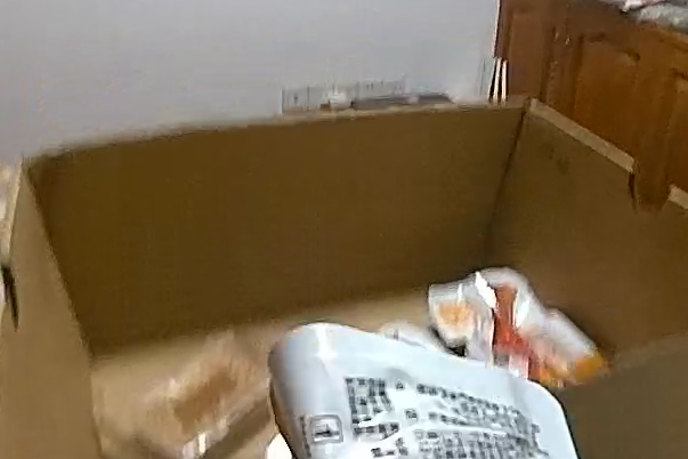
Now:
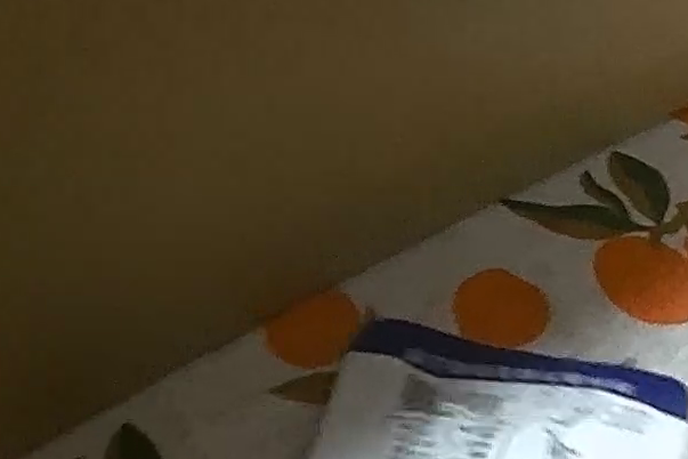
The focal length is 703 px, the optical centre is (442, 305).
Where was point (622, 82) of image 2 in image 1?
out of view
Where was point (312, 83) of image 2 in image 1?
out of view
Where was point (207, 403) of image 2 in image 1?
out of view
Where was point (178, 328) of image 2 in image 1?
out of view
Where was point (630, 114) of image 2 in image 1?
out of view
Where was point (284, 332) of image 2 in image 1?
out of view
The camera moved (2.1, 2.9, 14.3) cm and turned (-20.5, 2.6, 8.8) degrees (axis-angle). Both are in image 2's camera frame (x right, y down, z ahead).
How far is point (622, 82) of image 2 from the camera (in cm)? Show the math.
Same point in image 1: out of view, so can't triangulate
Estimated depth ~ 16.2 cm
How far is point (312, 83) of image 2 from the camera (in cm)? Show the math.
Same point in image 1: out of view, so can't triangulate
Estimated depth ~ 10.5 cm
